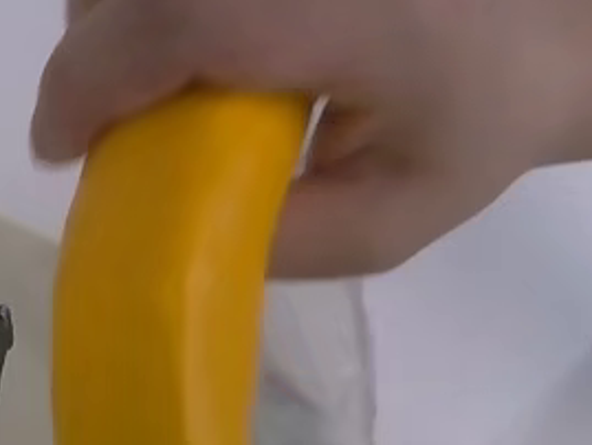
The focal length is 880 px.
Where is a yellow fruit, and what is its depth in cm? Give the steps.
Pixel: (157, 302)
Endpoints: (55, 432), (248, 444)
Size in the image = sqrt((248 - 55)^2 + (444 - 432)^2) = 193 px
Real size ≈ 2.7 cm
Distance = focal length * real size / size in the image = 880 * 2.7 / 193 = 12.3 cm
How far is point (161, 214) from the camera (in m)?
0.122
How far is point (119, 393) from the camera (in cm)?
11.7
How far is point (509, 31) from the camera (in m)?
0.154
